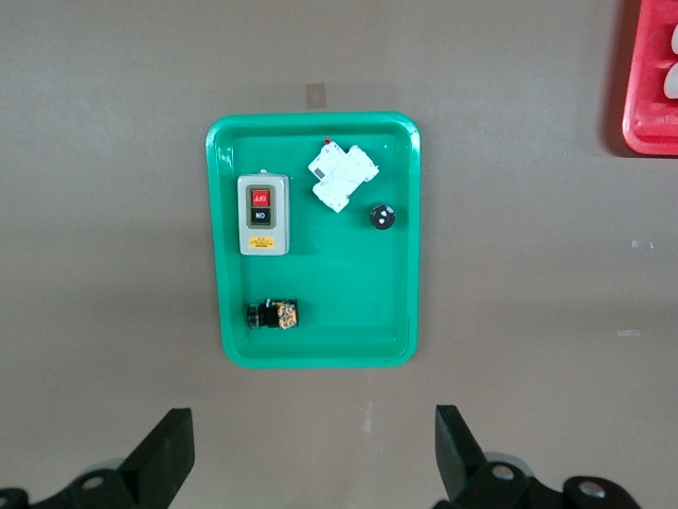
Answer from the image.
> What is the forward (approach-axis) distance from the jaw tips to the green tray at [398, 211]? Reply in plain English.
Around 388 millimeters forward.
> What's the horizontal offset of the green tray from the tool tip in this view? Reply in plain English.
84 millimeters right, roughly.
> As viewed from the wrist camera, by how much is the green tray above or below the gripper's line? Reply in plain English.
Jog 91 millimeters up.
